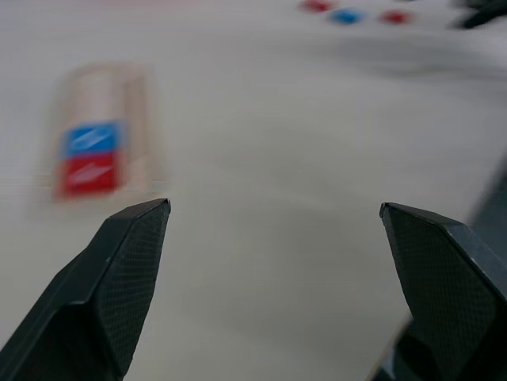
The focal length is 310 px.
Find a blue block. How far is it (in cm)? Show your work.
Position in the image: (349, 16)
Edges: (330, 16), (364, 16)
Size in the image = 364 - 330 = 34 px
True size: about 4.6 cm
Depth = focal length * true size / size in the image = 310 * 4.6 / 34 = 41.9 cm
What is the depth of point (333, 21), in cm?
40.6
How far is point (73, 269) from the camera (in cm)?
6.1
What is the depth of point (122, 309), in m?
0.066
